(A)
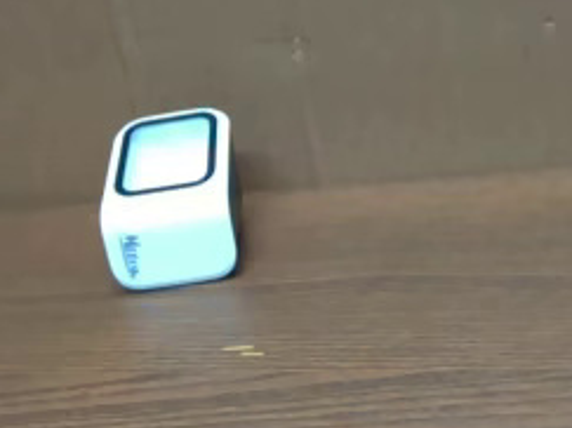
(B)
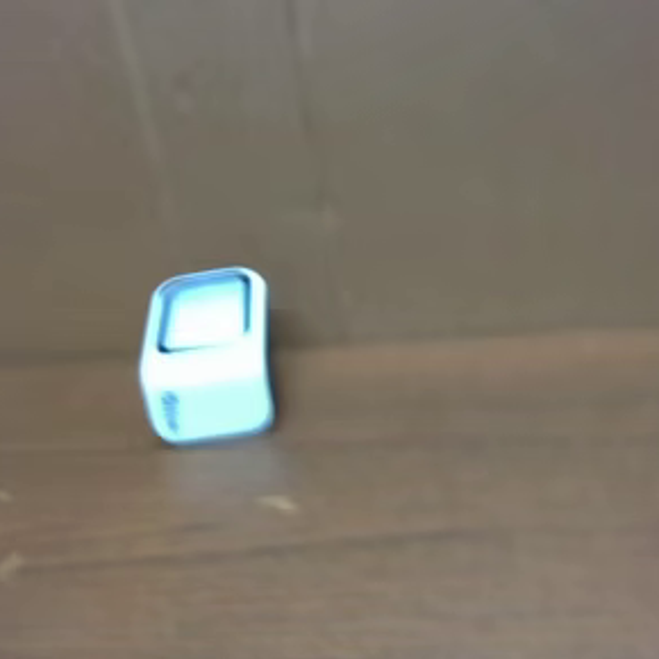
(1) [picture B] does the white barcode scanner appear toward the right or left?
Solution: left
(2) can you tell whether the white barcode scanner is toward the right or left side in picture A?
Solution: left
